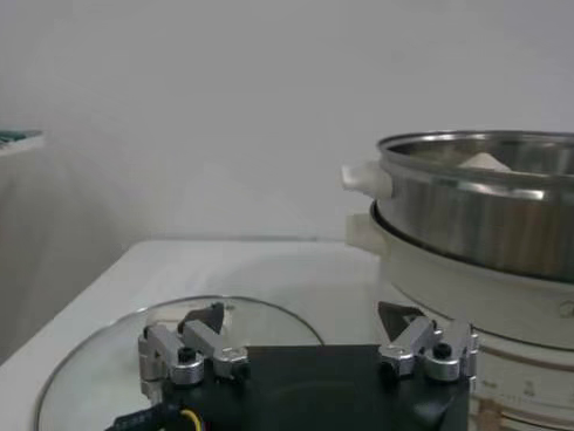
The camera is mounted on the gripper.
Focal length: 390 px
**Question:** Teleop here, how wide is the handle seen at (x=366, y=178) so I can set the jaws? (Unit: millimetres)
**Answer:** I'd say 46 mm.

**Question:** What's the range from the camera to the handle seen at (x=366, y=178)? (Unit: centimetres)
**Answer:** I'd estimate 36.4 cm.

